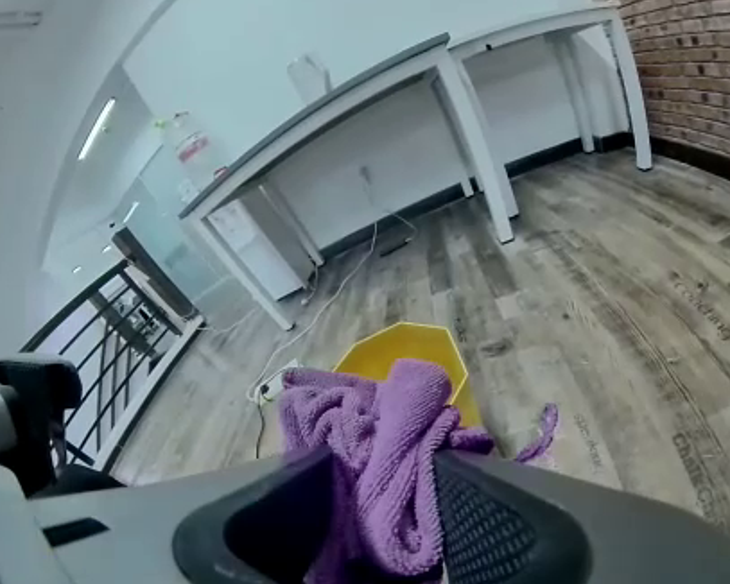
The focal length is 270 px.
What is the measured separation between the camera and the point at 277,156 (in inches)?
36.03

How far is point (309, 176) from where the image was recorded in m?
1.64

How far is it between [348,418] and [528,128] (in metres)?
1.83

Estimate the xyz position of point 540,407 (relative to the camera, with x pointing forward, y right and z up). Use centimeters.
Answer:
(45.2, 35.3, -22.9)

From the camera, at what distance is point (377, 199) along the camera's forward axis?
1689mm

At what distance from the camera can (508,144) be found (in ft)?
4.52

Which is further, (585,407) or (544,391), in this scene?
(544,391)

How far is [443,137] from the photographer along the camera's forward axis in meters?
1.42

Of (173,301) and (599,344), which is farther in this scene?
(173,301)

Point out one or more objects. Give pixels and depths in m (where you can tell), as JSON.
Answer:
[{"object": "cloth", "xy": [377, 475], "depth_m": 0.085}, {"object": "bin", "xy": [406, 353]}]

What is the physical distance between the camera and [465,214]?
54.73 inches

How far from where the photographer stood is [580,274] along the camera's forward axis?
655 millimetres

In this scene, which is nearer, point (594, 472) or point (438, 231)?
point (594, 472)

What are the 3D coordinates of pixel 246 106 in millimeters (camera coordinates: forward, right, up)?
(1405, -709, 1113)

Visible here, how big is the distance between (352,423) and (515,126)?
180.2cm

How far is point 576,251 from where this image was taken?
73.2cm

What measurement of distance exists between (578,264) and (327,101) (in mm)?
928

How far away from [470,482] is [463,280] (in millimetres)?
928
